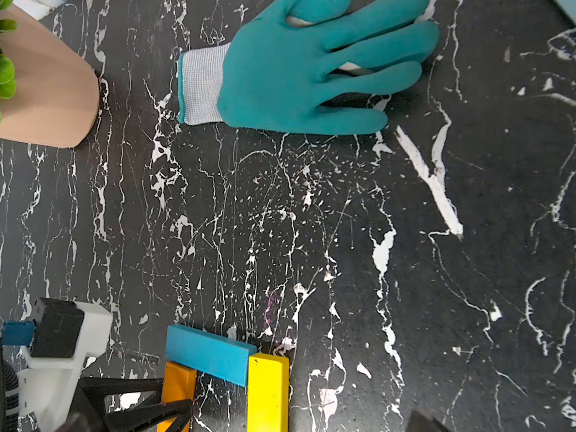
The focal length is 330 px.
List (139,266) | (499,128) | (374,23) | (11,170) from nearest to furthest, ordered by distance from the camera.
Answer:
1. (499,128)
2. (374,23)
3. (139,266)
4. (11,170)

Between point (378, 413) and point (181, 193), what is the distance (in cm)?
25.1

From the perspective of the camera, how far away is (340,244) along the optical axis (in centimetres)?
25.3

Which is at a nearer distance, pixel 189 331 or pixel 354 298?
pixel 354 298

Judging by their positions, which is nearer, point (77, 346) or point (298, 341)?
point (77, 346)

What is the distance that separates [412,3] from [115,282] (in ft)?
1.195

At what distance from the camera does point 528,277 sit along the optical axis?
205mm

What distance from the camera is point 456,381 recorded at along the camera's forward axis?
0.210 meters

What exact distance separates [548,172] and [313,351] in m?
0.182

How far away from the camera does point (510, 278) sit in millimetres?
208

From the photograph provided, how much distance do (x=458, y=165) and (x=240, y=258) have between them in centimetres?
17.7

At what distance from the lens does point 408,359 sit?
22.2 cm

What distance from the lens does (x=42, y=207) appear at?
439mm

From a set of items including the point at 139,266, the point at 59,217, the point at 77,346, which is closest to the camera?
the point at 77,346

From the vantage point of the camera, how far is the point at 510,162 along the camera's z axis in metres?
0.218

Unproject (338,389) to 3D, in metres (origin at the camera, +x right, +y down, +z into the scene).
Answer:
(0.036, 0.120, 0.237)

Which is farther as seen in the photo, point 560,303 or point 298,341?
point 298,341

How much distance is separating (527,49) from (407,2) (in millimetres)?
77

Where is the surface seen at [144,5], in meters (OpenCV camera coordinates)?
(-0.173, -0.232, 0.391)

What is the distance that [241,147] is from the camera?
305 millimetres

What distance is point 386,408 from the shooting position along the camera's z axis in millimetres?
223

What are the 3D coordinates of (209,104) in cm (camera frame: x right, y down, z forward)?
(-7.8, -9.9, 31.7)

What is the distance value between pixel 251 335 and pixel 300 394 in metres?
0.060
